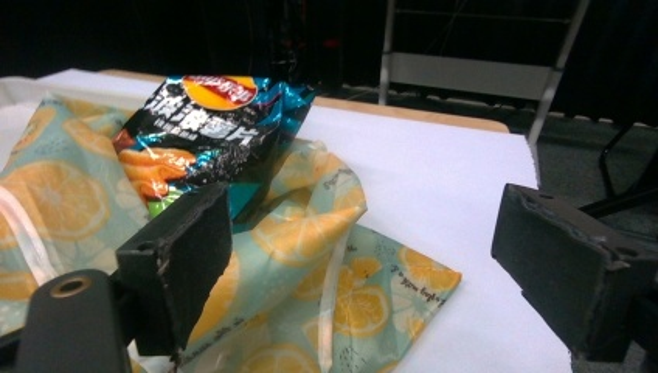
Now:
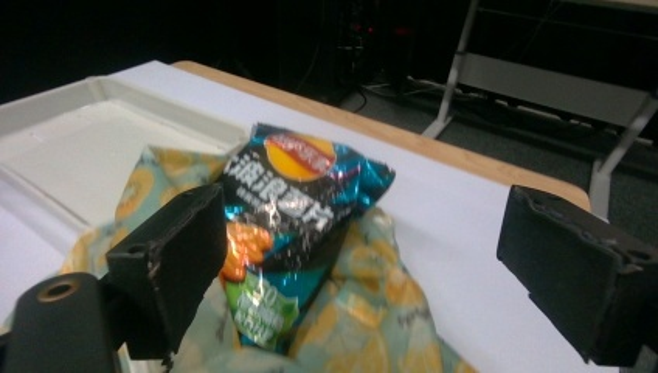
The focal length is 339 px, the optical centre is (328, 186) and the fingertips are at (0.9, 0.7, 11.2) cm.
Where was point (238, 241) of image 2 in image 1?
[158, 163]
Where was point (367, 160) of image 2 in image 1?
[287, 86]
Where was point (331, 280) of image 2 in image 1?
[267, 200]
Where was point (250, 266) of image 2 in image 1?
[173, 181]
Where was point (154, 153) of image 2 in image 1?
[57, 97]
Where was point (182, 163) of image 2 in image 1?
[96, 114]
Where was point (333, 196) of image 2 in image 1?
[257, 120]
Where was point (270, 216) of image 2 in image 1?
[192, 140]
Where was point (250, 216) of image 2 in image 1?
[171, 141]
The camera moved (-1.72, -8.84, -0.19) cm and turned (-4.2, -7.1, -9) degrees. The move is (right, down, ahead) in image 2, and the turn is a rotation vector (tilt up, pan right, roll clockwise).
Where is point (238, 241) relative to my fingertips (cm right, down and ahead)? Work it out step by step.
In image 1: (158, 163)
Lens distortion: small
Without the rotation = (158, 163) rotated by (4.2, 7.1, 9) degrees = (213, 118)
Parallax in y = 118 − 241 = -123 px
Pixels from centre = 118 − 186 = -68 px
Depth = (focal length × move down − pixels from centre × move ahead) / parallax = (339 × (-8.84) − (-68) × (-0.19)) / (-123) = (-2996.76 − 12.92) / (-123) = -3009.68 / (-123) = 24.5 cm
Right of the camera = (x − centre x) × depth / focal length = (238 − 328) × 24.5 / 339 = -6.5 cm
Down from the camera = (y − centre y) × depth / focal length = (241 − 186) × 24.5 / 339 = 4.0 cm
Offset = (right, down, depth) − fingertips = (-6.5, 4.0, 24.5) − (0.9, 0.7, 11.2) = (-7.4, 3.3, 13.3) cm
Between the fingers? no
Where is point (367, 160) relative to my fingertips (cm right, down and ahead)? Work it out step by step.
In image 1: (287, 86)
Lens distortion: small
Without the rotation = (287, 86) rotated by (4.2, 7.1, 9) degrees = (347, 57)
Parallax in y = 57 − 160 = -103 px
Pixels from centre = 57 − 186 = -129 px
Depth = (focal length × move down − pixels from centre × move ahead) / parallax = (339 × (-8.84) − (-129) × (-0.19)) / (-103) = (-2996.76 − 24.51) / (-103) = -3021.27 / (-103) = 29.3 cm
Right of the camera = (x − centre x) × depth / focal length = (367 − 328) × 29.3 / 339 = 3.4 cm
Down from the camera = (y − centre y) × depth / focal length = (160 − 186) × 29.3 / 339 = -2.2 cm
Offset = (right, down, depth) − fingertips = (3.4, -2.2, 29.3) − (0.9, 0.7, 11.2) = (2.5, -2.9, 18.1) cm
Between the fingers? no
